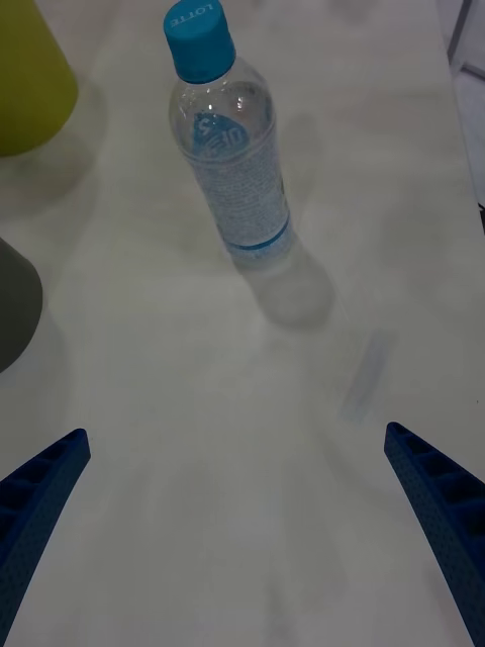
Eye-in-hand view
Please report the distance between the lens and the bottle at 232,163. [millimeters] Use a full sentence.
The depth of the bottle at 232,163 is 239 mm.
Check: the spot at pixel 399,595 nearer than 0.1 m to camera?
No.
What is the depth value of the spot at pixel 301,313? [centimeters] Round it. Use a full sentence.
Seen from the camera, the spot at pixel 301,313 lies at a depth of 35 cm.
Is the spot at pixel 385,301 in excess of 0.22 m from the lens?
Yes.
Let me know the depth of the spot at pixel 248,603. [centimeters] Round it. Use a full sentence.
The estimated depth of the spot at pixel 248,603 from the camera is 29 cm.
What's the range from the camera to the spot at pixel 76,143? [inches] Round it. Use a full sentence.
The distance between the lens and the spot at pixel 76,143 is 18 in.
